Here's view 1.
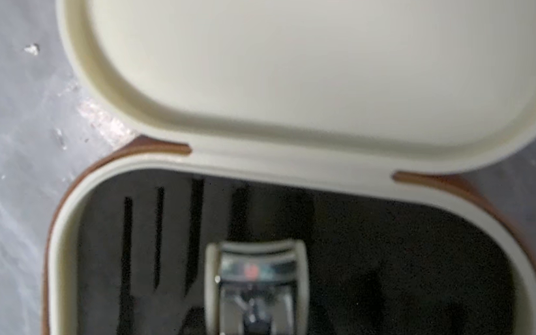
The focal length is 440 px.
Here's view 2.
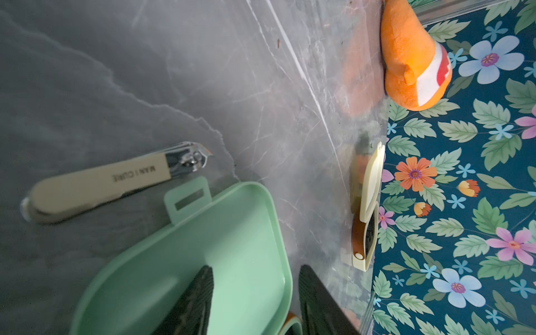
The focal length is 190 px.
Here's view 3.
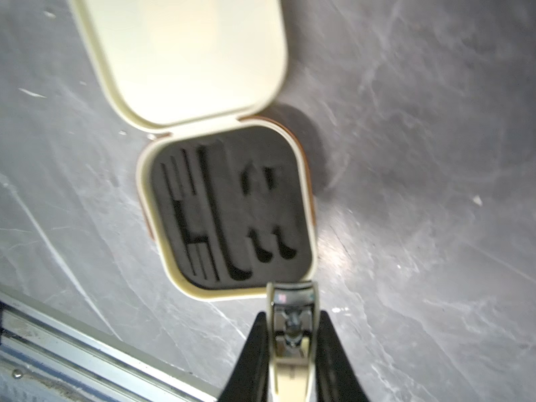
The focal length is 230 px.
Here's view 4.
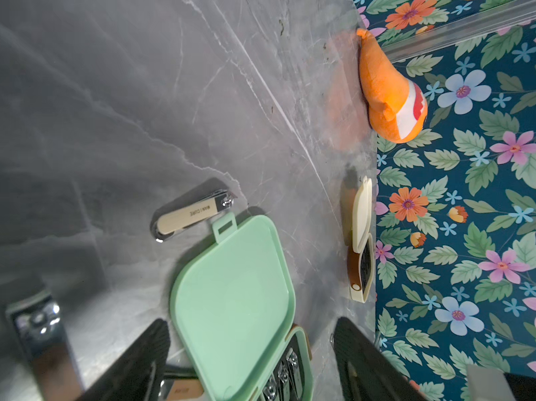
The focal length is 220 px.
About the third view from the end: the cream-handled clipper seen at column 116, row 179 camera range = 6.9 centimeters.
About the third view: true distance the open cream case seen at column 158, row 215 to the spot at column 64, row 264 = 11.5 centimeters.
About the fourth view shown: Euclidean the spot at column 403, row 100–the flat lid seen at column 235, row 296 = 45.9 centimeters.
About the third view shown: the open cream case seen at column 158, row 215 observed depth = 15.7 centimeters.
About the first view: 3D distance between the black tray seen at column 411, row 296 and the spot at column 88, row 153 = 8.7 centimeters.
